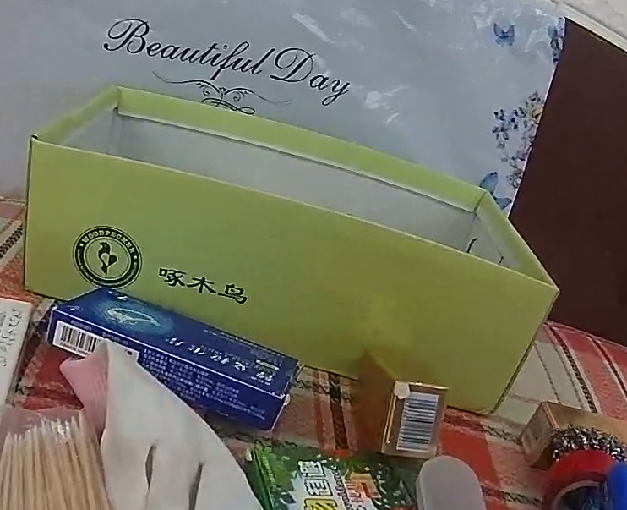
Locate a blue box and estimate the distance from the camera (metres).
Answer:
(178, 357), 0.259 metres

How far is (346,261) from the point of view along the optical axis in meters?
0.31

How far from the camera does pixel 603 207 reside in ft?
1.66

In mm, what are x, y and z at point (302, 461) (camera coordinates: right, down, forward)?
(-3, 82, 242)

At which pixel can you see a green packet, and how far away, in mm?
[339, 509], 224 mm

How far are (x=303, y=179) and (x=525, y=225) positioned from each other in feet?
0.63

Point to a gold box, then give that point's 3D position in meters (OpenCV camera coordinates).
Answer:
[402, 412], at (0.037, 0.061, 0.245)

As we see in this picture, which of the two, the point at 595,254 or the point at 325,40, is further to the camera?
the point at 595,254

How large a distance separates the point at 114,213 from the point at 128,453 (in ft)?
0.45

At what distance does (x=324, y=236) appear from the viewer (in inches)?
11.97

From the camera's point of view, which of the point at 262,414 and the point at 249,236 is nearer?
the point at 262,414

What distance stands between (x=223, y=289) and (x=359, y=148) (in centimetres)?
17.8

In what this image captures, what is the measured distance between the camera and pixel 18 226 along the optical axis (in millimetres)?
385

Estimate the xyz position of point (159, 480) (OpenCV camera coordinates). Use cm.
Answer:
(-5.0, 7.5, 19.6)

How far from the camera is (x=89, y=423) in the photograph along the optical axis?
224mm

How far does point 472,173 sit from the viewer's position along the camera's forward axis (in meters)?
0.48

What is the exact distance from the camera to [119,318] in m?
0.28

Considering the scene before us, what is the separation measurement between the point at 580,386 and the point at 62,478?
1.211 ft

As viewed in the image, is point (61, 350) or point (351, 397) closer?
point (61, 350)

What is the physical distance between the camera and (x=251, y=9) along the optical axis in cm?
41.9

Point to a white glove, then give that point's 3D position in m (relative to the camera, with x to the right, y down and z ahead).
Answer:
(204, 509), at (-0.034, 0.083, 0.191)

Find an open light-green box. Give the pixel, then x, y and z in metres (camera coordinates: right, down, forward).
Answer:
(280, 281), at (-0.017, 0.013, 0.315)
